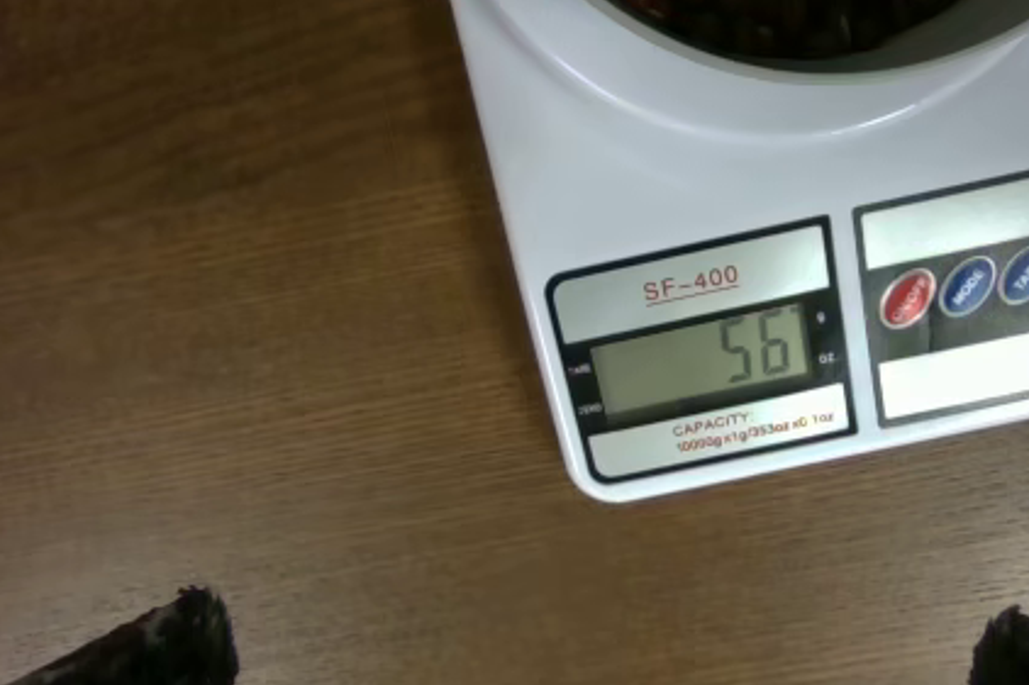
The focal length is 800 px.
What's the grasp width for the scale display at pixel x=727, y=354?

0.7 inches

The scale display at pixel x=727, y=354 — real length?
A. 3.8 inches
B. 2.0 inches
C. 12.9 inches
D. 7.0 inches

B

Camera-to-scale display at pixel x=727, y=354 range?
A. 16.2 inches
B. 7.6 inches

B

